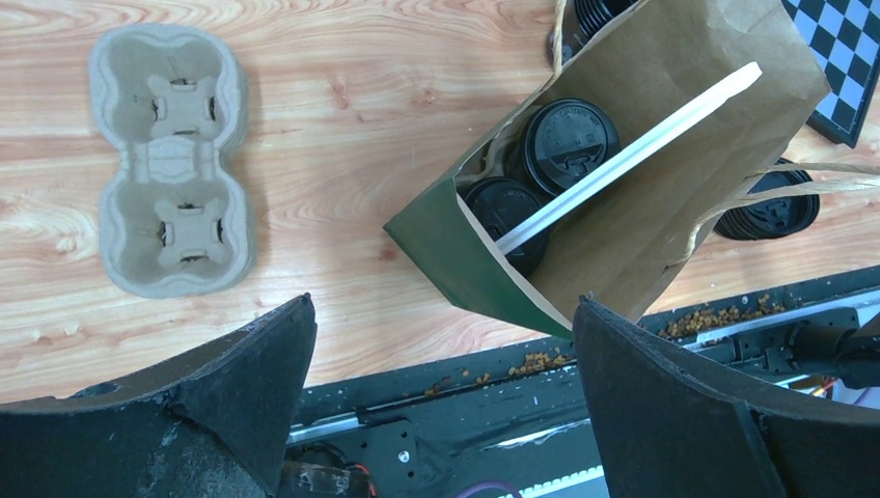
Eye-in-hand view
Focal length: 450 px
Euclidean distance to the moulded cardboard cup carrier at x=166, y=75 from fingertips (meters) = 0.372
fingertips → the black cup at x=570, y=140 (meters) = 0.276
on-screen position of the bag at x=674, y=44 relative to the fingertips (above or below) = above
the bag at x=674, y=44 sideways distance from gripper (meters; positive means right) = 0.155
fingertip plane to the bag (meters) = 0.222
